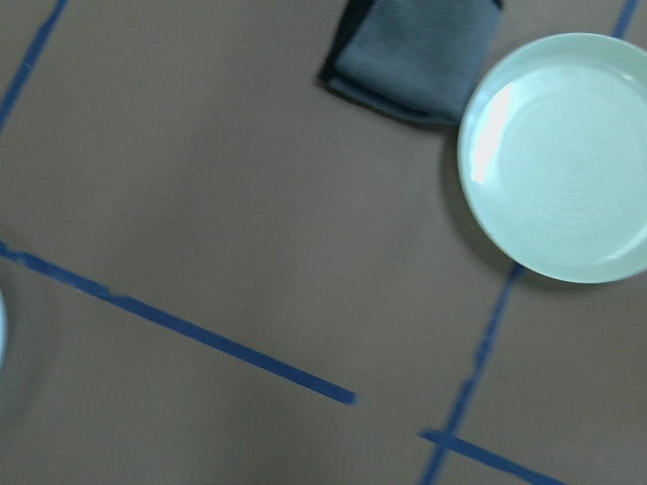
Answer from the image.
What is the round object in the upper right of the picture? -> It is a pale green plate.
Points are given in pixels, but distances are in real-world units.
distance the spot at (368, 156) and the spot at (480, 209)
Roughly is fine. -> Around 91 millimeters.
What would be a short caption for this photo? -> Pale green plate and dark cloth
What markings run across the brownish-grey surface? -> Straight blue lines run across the surface.
Kindly provide the distance between the mint-green plate located at (566, 156) and the dark cloth located at (414, 52). Roughly is fine. -> It comes to 139 millimeters.
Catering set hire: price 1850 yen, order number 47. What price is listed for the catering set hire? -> The listed price is 1850 yen.
Measure the spot at (366, 279) to the spot at (483, 460), straight line. Roughly is fine. -> Around 155 millimeters.
Guess how far the spot at (480, 209) is from the lens. Roughly is fine. -> That's 339 millimeters.
